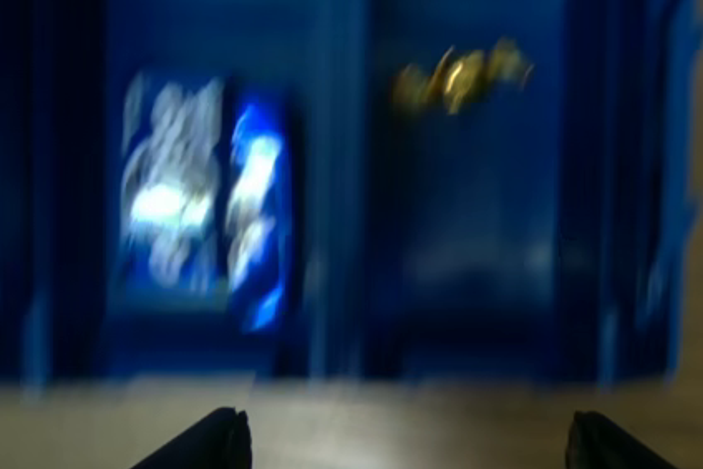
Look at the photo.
How close are the fingertips to the blue candy near x=203, y=193, distance-wise? [cm] Around 12.7 centimeters, I'd say.
Is the gripper going to be short of the gold candy near x=458, y=78 even after moving 20 centimeters in the direction it points? Reply YES or NO. NO
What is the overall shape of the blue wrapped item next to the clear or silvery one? Long and narrow
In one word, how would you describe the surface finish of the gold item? Shiny
Before approaching the gold candy near x=458, y=78, how far must I move horizontally and vertically to be lined up? [cm] Adjust 1.4 centimeters right and 3.1 centimeters up.
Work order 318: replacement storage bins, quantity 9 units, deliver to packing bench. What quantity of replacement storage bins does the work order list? 9 units
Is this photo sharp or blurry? The photo is blurry.
